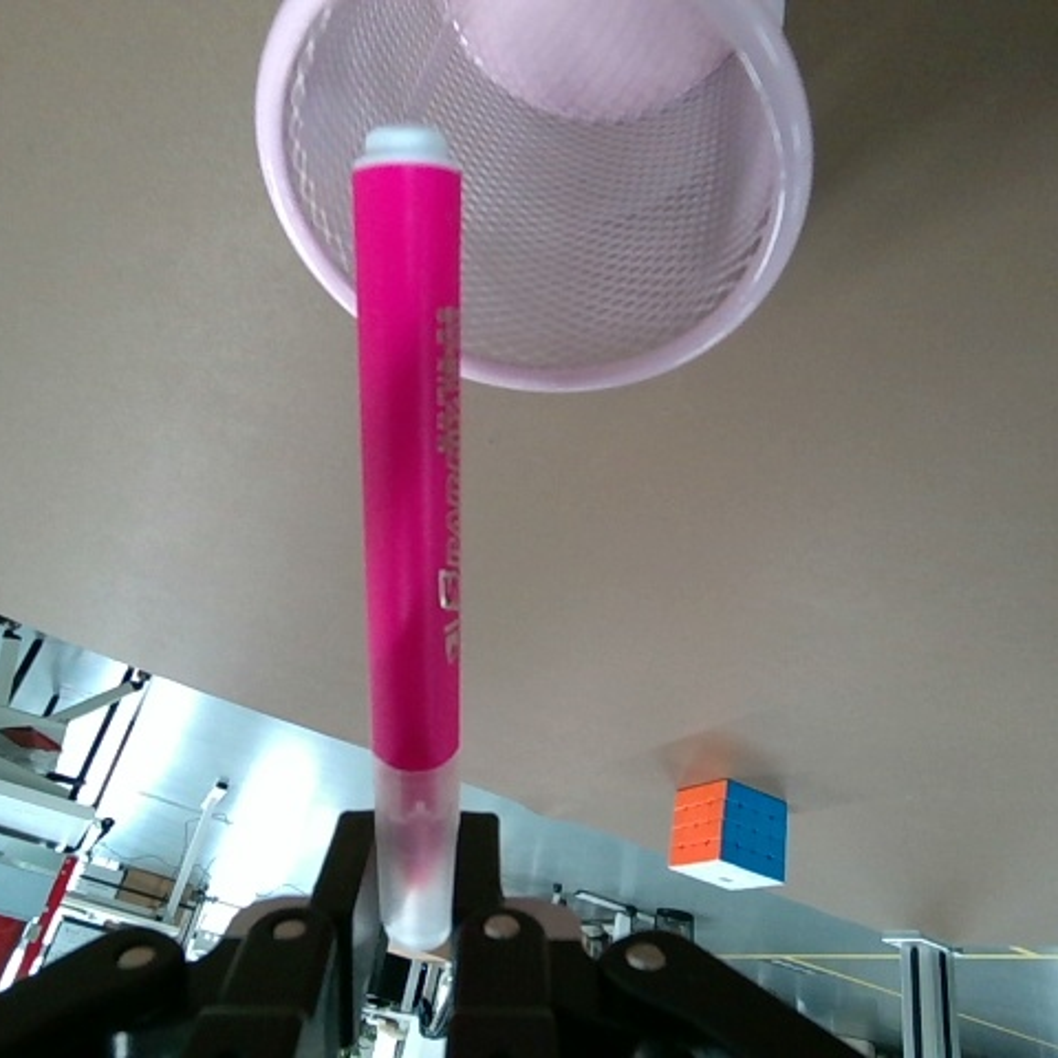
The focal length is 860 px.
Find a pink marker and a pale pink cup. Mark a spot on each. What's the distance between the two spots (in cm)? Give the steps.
Pink marker: at (415, 486), depth ≈ 10.7 cm
Pale pink cup: at (640, 287), depth ≈ 17.2 cm
Difference in the image plane ≈ 6.0 cm
Depth difference = 17.2 - 10.7 = 6.5 cm
Distance = √(difference in the image plane² + depth difference²) = √(6.0² + 6.5²) = 8.8 cm
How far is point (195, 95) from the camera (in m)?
0.239
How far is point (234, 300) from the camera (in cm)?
30.4
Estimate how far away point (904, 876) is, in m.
0.711
